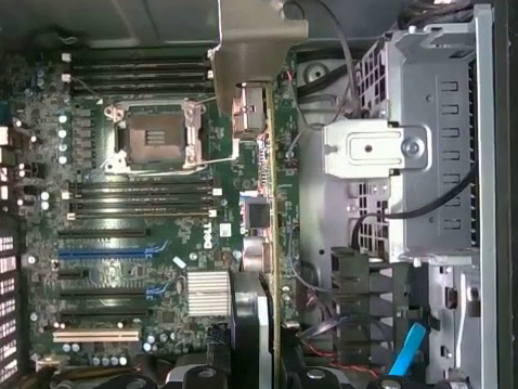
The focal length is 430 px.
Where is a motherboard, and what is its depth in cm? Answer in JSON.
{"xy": [145, 198], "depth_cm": 42.9}
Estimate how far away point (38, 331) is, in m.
0.434
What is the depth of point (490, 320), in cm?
28.5
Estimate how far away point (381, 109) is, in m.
0.366
